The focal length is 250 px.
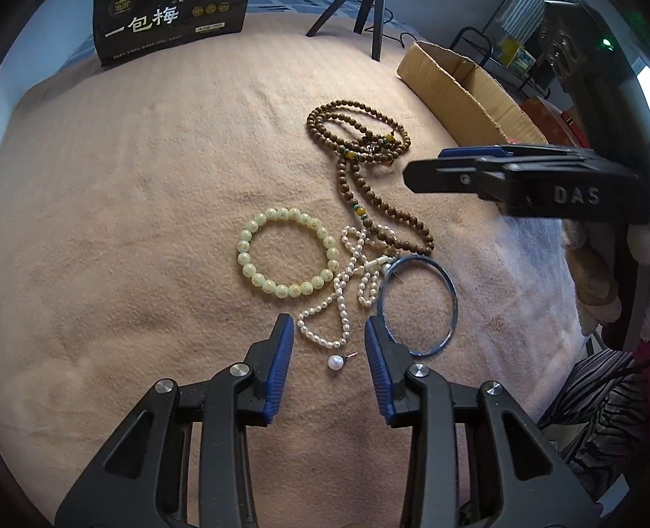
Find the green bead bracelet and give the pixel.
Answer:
[290,253]

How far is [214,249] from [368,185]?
0.384 ft

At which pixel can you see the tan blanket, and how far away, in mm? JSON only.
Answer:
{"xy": [140, 204], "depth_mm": 140}

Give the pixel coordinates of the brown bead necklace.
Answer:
(357, 159)

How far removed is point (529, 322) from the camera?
190 mm

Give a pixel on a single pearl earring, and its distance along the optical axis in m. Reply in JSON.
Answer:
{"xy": [337, 361], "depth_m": 0.138}

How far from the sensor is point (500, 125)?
29.7 centimetres

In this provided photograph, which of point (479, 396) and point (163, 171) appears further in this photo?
point (163, 171)

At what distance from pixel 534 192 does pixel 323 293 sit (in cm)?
12.4

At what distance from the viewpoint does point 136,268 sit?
0.13 meters

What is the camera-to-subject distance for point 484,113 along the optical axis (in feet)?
0.62

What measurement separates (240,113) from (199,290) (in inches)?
6.17

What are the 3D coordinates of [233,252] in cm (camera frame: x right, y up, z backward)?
(-5.5, 0.7, -14.8)

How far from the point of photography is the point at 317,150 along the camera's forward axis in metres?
0.19

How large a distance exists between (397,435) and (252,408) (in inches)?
4.61

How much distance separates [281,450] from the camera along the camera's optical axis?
0.382 ft

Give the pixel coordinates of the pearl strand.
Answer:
[339,287]

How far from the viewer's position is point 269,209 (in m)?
0.16

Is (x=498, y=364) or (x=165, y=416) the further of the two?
(x=498, y=364)

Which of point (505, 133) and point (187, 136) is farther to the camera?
point (505, 133)

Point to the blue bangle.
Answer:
(418, 305)

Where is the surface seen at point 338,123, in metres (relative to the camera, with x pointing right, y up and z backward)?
(0.013, 0.129, -0.209)

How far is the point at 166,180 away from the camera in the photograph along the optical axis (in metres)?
0.15
